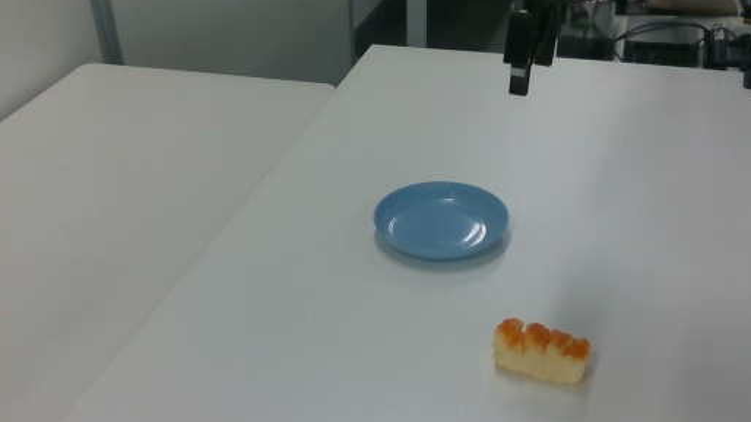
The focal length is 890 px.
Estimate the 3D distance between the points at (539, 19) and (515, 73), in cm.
6.4
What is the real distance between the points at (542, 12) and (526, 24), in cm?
4.2
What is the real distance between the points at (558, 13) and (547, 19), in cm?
3.6
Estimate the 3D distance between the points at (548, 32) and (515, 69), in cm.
10.2
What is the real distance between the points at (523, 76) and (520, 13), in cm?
7.8
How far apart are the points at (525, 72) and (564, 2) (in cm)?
11.8
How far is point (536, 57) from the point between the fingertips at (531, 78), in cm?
4.4
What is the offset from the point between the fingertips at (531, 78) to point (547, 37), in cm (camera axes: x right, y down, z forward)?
2.1, -5.1, 0.8
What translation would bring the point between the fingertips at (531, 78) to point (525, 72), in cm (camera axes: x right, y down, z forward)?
-2.0, 0.6, -5.4
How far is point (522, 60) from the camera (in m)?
0.986
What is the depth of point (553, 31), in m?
1.068
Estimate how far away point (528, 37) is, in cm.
97.1
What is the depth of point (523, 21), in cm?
96.7
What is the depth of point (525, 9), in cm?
98.1
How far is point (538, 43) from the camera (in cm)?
99.9
